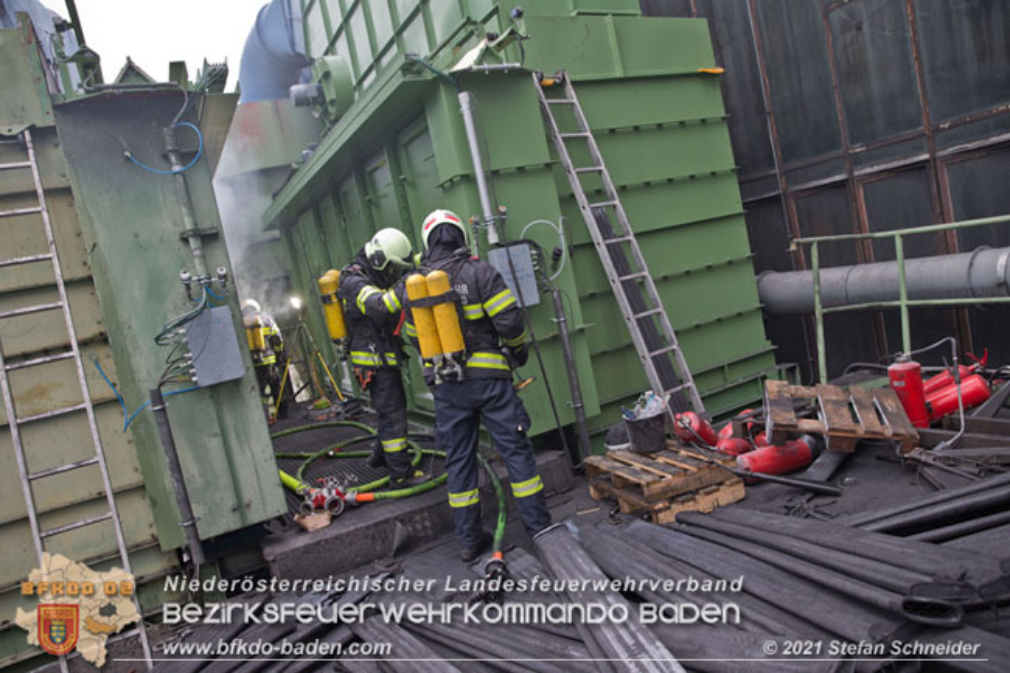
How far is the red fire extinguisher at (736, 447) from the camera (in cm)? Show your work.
Opposite edges: (715, 447), (753, 447)
Real size ≈ 31.4 cm
Size in pixels = 753 − 715 = 38 px
Focal length ≈ 630 px
Depth = focal length × real size ÷ size in pixels = 630 × 31.4 ÷ 38 = 520.6 cm
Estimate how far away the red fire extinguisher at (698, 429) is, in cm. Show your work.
Opposite edges: (673, 423), (718, 435)
Real size ≈ 39.7 cm
Size in pixels = √((718 − 673)² + (435 − 423)²) = 47 px
Depth = focal length × real size ÷ size in pixels = 630 × 39.7 ÷ 47 = 532.1 cm
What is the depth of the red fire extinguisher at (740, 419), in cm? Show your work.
Opposite edges: (720, 439), (756, 410)
Real size ≈ 41.0 cm
Size in pixels = √((756 − 720)² + (439 − 410)²) = 46 px
Depth = focal length × real size ÷ size in pixels = 630 × 41.0 ÷ 46 = 561.5 cm
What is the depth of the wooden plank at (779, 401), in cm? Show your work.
Opposite edges: (779, 380), (782, 428)
Real size ≈ 37.9 cm
Size in pixels = √((782 − 779)² + (428 − 380)²) = 48 px
Depth = focal length × real size ÷ size in pixels = 630 × 37.9 ÷ 48 = 497.4 cm
